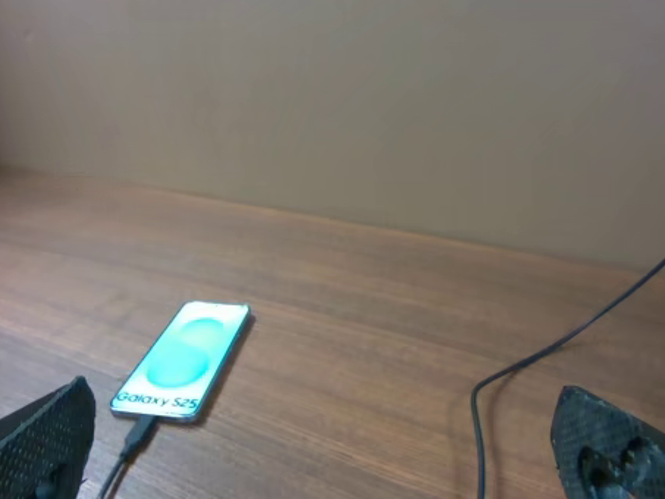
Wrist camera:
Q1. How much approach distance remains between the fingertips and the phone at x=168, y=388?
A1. 8.1 inches from the fingertips.

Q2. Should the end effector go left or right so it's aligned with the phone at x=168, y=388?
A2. My answer: left.

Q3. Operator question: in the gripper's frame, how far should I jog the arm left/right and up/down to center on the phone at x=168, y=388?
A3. Go 4.7 inches left and 7.3 inches down.

